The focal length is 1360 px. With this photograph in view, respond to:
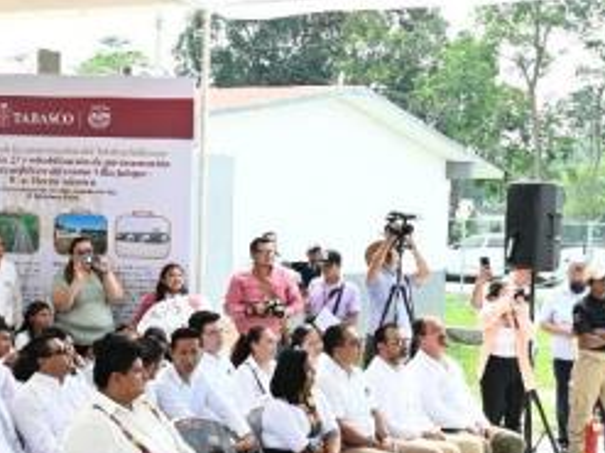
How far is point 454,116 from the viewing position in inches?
1087

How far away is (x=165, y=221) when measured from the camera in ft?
27.1

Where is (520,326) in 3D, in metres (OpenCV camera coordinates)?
(1.35, 0.63, 8.60)

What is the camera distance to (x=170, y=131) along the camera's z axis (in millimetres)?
8199

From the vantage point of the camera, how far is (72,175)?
27.3ft

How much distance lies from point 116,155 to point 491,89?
19617 millimetres

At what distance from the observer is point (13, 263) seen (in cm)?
828

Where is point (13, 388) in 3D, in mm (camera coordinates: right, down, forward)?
(-1318, 736, 6116)

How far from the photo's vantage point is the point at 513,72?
1067 inches

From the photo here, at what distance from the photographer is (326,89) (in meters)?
19.5

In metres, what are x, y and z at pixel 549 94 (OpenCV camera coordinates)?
(4.74, -2.53, 26.90)

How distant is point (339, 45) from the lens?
105 feet

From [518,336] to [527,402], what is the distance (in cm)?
53

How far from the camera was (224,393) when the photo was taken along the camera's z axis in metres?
6.22

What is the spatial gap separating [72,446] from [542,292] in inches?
437
